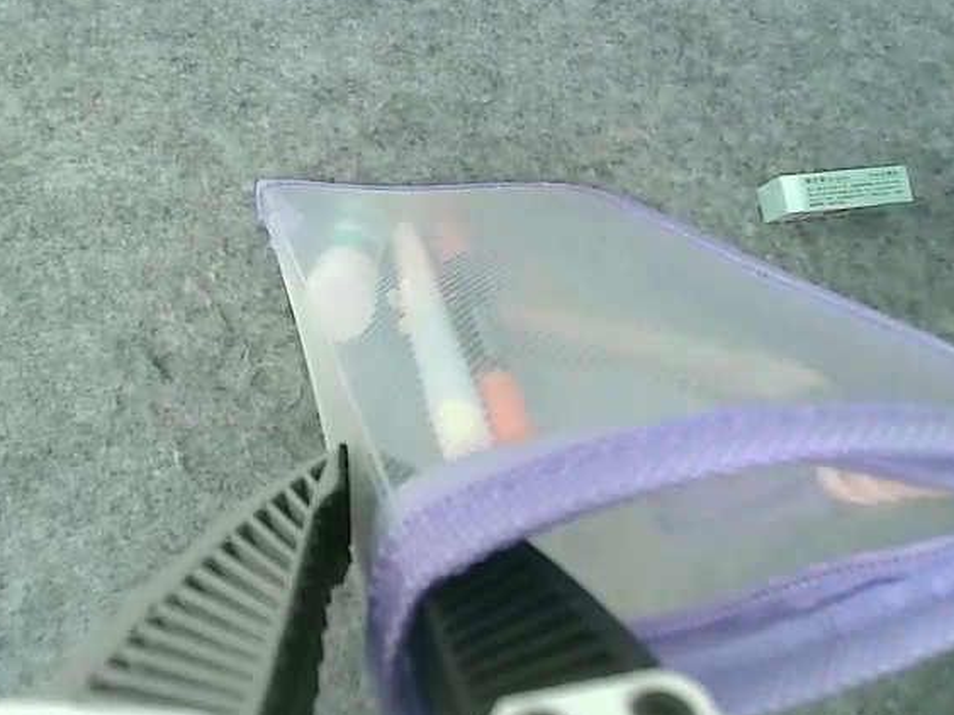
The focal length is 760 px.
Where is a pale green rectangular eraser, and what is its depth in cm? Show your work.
Location: (836, 192)
Edge pixels: (759, 202), (909, 179)
Apparent span = √((909 - 759)² + (202 - 179)²) = 152 px
Actual span ≈ 6.2 cm
Depth = focal length · actual span / apparent span = 760 · 6.2 / 152 = 31.0 cm
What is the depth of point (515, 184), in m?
0.30
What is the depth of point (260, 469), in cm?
26.1
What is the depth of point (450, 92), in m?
0.31
